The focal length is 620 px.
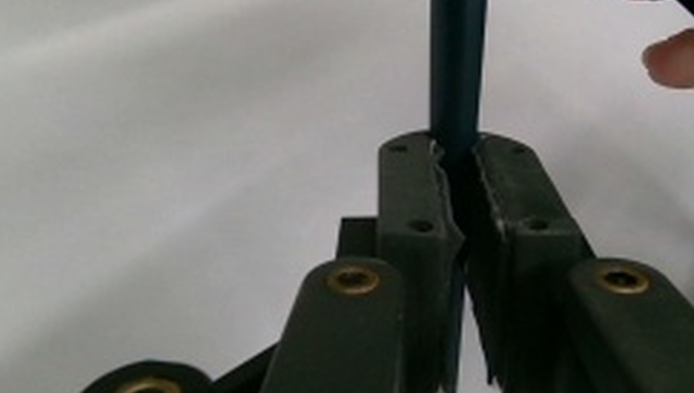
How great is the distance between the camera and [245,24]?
209 mm

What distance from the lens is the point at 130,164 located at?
0.165m

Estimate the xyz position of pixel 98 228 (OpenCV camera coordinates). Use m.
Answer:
(-0.058, 0.007, 0.153)

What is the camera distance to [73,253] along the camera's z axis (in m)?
0.147

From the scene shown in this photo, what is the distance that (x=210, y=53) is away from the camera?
19.6 centimetres

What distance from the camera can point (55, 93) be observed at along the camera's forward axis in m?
0.166

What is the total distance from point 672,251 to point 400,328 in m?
0.233

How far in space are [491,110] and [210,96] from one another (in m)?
0.116

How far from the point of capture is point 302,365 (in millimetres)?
62

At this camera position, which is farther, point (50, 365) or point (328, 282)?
point (50, 365)

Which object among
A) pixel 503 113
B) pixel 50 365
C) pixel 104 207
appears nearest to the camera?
pixel 50 365

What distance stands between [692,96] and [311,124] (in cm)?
26.5

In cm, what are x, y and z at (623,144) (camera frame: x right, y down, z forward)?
(13.2, -2.5, 28.4)

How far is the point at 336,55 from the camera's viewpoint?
0.222m

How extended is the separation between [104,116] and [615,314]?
142mm

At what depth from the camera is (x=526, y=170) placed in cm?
9.7

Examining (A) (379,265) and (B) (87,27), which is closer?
(A) (379,265)

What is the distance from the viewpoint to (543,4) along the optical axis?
1.045 feet

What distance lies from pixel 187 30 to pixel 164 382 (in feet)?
0.502

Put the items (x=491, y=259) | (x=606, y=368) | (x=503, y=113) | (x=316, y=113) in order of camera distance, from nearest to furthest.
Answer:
1. (x=606, y=368)
2. (x=491, y=259)
3. (x=316, y=113)
4. (x=503, y=113)

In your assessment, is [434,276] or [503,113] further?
[503,113]

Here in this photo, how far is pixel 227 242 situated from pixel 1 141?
0.057m

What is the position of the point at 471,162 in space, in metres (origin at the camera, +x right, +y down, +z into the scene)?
(0.022, -0.006, 0.105)
